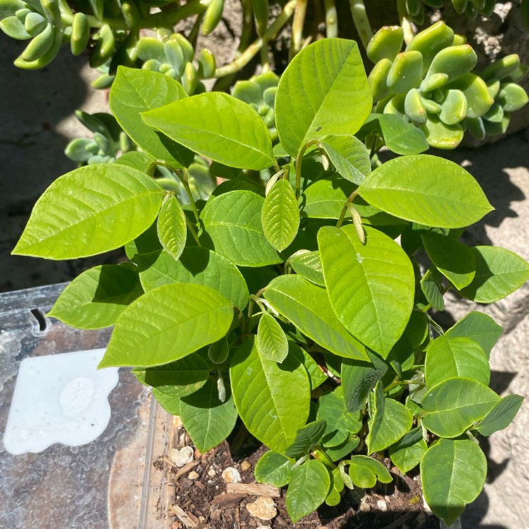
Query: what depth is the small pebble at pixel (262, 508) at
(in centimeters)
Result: 51.5
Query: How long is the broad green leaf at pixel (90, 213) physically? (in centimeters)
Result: 7.8
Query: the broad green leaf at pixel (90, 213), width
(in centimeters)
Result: 4.2
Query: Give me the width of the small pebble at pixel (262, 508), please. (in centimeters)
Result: 1.5
